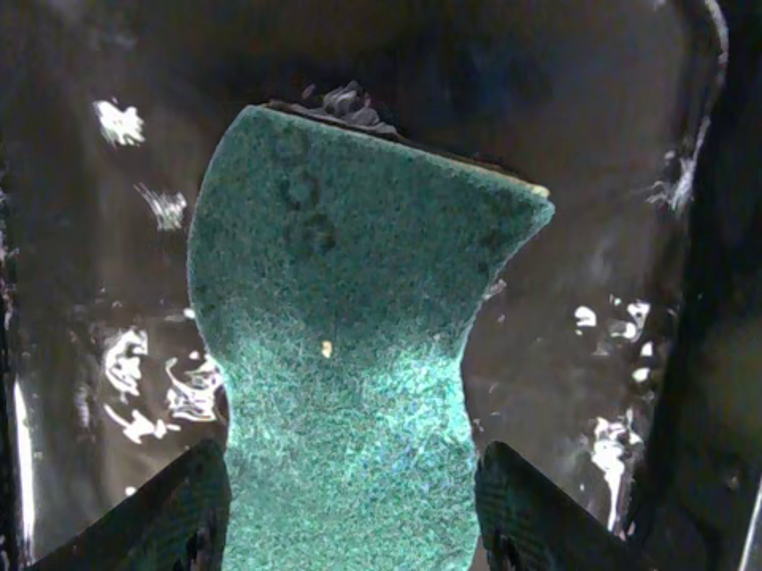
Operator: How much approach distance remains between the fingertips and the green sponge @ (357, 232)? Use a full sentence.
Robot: Moving straight along its axis, the tool tip reaches the level of the green sponge @ (357, 232) after 2.4 cm.
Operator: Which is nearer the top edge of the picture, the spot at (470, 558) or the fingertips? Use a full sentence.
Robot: The fingertips are nearer the top of the picture than the spot at (470, 558).
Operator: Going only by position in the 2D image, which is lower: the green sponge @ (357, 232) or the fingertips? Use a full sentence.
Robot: The fingertips are lower in the 2D image.
